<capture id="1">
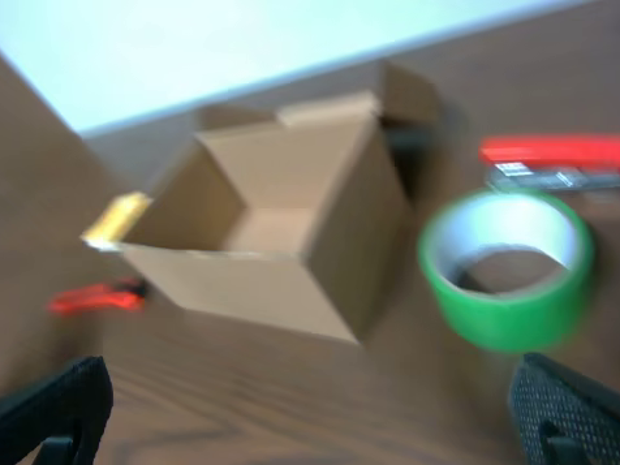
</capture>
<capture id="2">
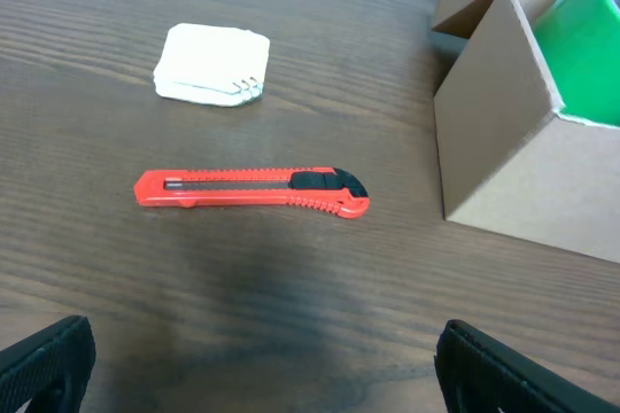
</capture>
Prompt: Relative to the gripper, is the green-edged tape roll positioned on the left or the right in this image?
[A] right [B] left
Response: [A]

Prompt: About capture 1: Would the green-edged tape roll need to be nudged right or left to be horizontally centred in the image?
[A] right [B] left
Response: [B]

